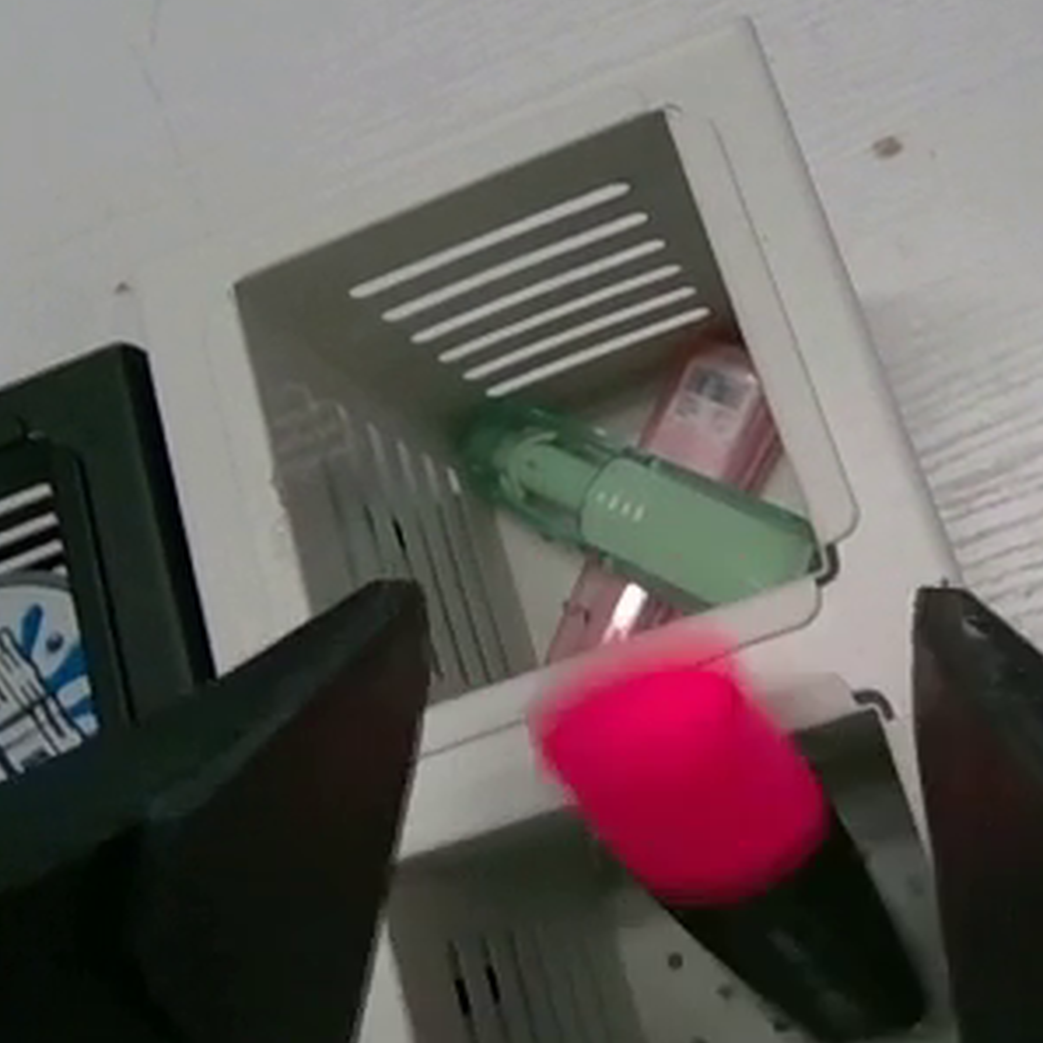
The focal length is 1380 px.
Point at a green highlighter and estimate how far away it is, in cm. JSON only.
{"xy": [687, 537], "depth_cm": 26.9}
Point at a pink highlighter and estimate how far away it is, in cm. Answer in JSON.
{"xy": [687, 782], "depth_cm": 17.0}
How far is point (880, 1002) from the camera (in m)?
0.240
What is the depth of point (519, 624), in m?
0.298
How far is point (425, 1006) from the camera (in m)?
0.190
